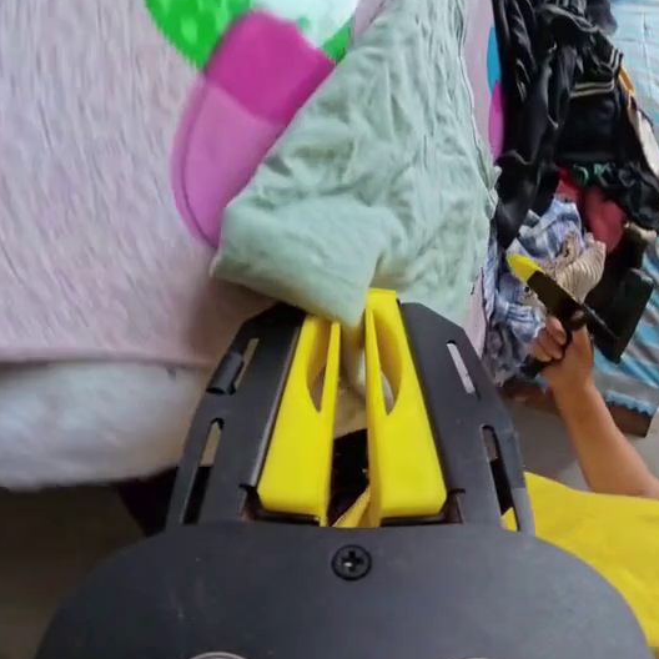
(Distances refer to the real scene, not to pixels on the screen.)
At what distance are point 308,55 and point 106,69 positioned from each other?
0.127 meters

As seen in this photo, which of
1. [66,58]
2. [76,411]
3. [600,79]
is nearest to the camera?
[66,58]

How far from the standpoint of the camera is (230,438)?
75mm

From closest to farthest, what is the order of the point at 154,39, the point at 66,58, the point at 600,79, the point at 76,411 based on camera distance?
the point at 66,58
the point at 154,39
the point at 76,411
the point at 600,79

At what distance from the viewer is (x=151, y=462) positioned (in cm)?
17.9

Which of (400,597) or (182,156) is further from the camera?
(182,156)

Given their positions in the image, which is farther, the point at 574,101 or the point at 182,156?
the point at 574,101

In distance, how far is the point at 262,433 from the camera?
76mm

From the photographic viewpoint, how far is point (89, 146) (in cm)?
10.5

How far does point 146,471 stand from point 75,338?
90 millimetres

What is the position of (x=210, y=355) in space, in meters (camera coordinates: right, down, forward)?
(-0.065, 0.014, 0.186)

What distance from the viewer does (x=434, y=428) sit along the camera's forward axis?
0.077 metres

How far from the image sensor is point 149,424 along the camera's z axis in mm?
167

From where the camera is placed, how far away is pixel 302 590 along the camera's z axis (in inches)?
1.83

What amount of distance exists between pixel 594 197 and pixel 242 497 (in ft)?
4.038

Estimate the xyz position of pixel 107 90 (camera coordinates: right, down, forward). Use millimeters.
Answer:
(-88, -90, 101)

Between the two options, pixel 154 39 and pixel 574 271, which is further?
pixel 574 271

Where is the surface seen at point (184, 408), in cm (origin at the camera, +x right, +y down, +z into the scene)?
(-7.9, 4.4, 18.1)

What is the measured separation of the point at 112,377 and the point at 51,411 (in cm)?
3.3

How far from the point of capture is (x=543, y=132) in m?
0.561

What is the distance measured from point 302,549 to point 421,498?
2.6cm

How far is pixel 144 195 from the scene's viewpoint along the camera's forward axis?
133mm

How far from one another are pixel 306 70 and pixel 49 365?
8.18 inches
